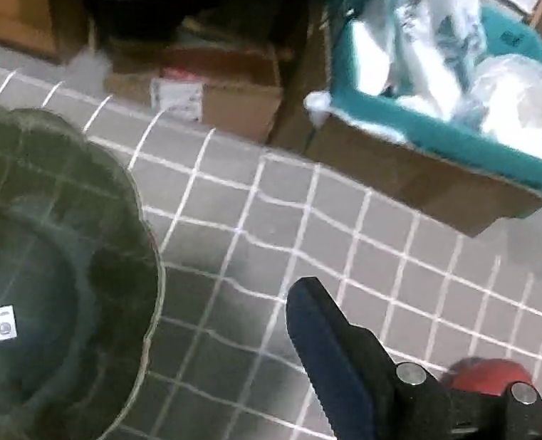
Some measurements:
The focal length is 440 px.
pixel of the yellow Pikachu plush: not found
the point at <129, 275> depth estimate (cm): 24.4
the point at <113, 64> range from camera (cm): 66.5
